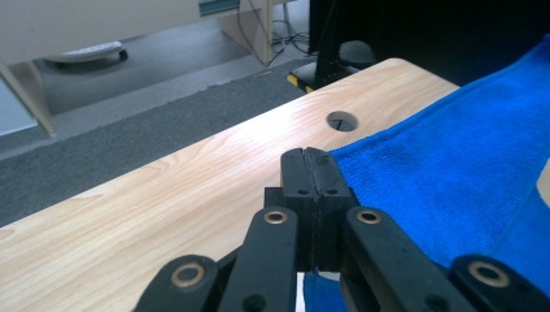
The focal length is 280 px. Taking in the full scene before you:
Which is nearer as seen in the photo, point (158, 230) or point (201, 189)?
point (158, 230)

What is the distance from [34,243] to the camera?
285 millimetres

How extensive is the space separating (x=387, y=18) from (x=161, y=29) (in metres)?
1.071

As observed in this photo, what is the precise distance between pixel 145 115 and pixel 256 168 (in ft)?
3.739

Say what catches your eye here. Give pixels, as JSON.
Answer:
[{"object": "blue cloth", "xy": [455, 182]}]

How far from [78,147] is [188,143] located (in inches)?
18.03

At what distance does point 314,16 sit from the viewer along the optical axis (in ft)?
4.443

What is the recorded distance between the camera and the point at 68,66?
62.38 inches

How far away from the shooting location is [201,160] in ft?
1.211

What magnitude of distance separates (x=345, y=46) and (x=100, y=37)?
1.252m

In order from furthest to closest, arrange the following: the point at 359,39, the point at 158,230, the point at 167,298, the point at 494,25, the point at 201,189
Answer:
the point at 359,39 → the point at 494,25 → the point at 201,189 → the point at 158,230 → the point at 167,298

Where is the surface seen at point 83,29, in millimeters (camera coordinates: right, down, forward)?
(-754, -499, 1102)

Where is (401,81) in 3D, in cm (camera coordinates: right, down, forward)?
(23.5, -13.6, 51.5)

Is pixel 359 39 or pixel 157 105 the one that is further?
pixel 359 39

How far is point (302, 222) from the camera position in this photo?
8.0 centimetres

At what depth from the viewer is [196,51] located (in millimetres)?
1758

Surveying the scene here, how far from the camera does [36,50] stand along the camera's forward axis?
3.474 ft

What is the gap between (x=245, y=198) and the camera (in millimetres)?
330
